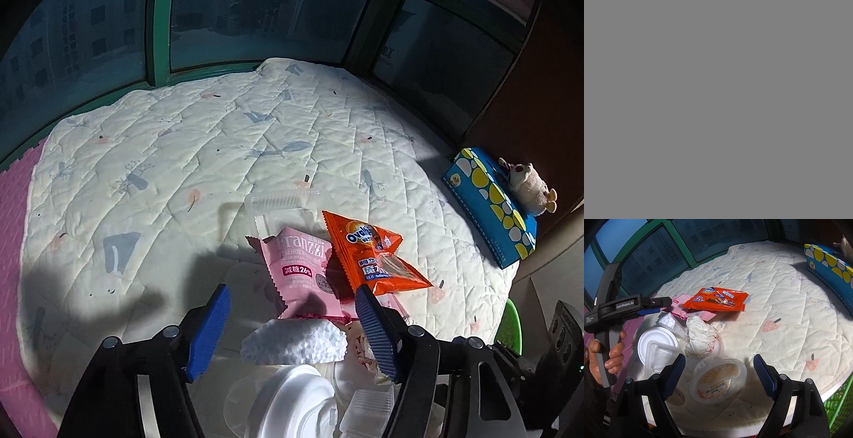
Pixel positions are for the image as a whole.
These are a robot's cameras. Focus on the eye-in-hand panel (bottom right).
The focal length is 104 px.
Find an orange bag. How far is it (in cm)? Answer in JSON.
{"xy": [716, 300], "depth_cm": 18.3}
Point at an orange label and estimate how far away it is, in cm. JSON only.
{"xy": [718, 380], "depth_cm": 10.4}
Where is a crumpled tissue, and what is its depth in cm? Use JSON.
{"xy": [700, 337], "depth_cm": 13.8}
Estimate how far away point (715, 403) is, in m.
0.115
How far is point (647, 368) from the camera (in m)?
0.132
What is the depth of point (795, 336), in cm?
12.4
